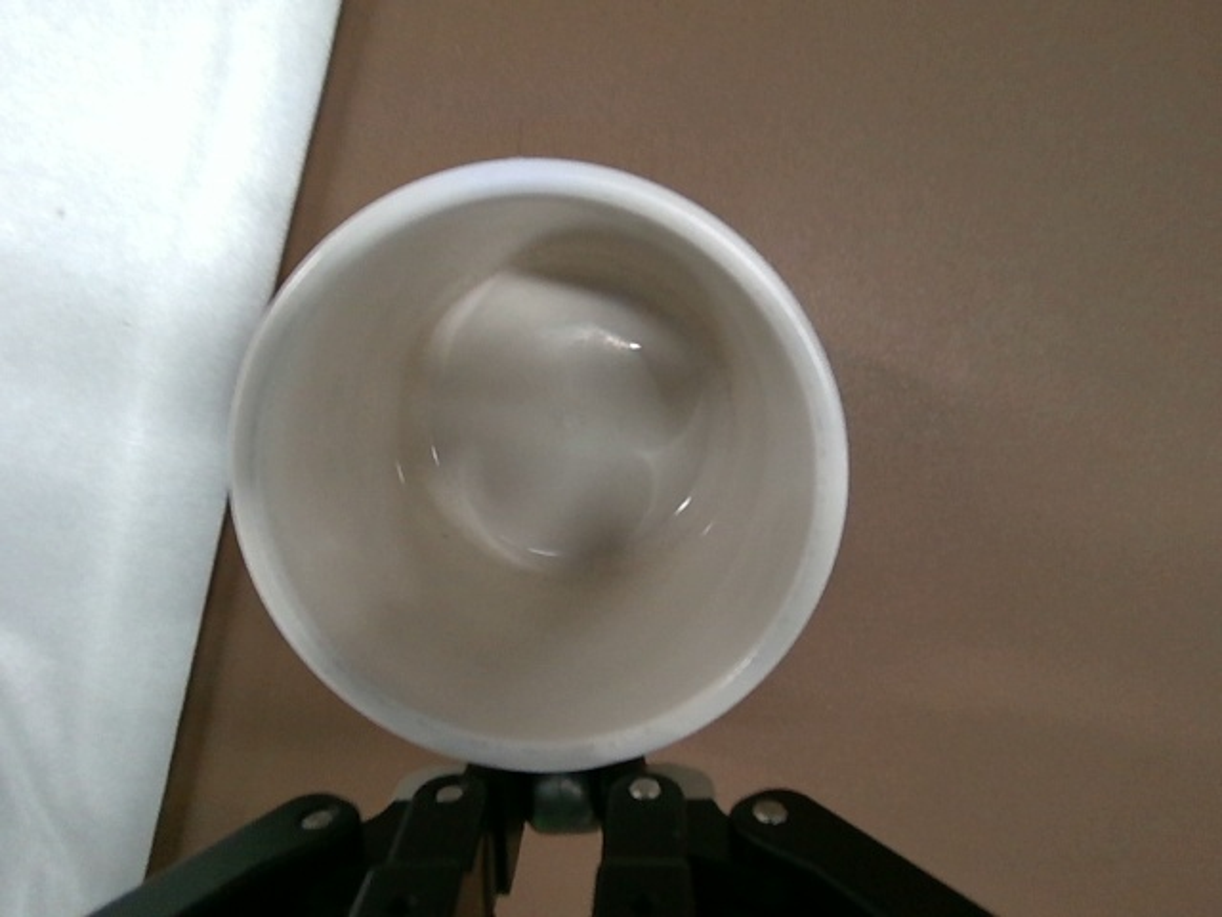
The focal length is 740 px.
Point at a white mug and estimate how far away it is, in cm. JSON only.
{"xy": [541, 453], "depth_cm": 19.7}
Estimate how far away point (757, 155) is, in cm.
18.9
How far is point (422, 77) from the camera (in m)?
0.190
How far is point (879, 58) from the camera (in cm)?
18.4
